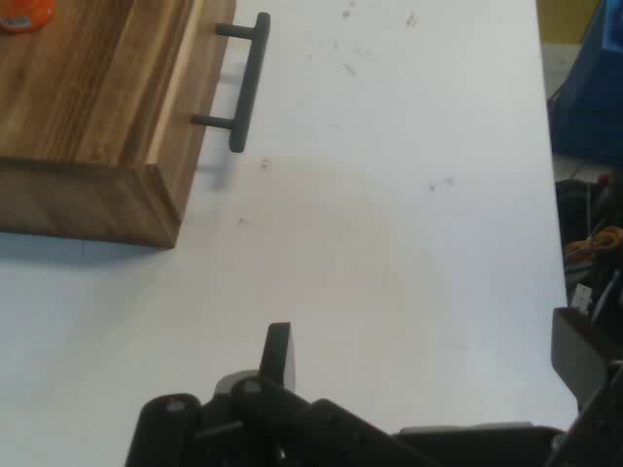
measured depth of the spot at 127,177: 48cm.
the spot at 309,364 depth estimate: 53cm.
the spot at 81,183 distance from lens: 49cm.
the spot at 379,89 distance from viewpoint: 69cm.
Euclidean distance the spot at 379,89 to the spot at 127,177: 33cm.
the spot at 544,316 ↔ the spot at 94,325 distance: 42cm.
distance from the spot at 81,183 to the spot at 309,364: 25cm.
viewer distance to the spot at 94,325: 55cm.
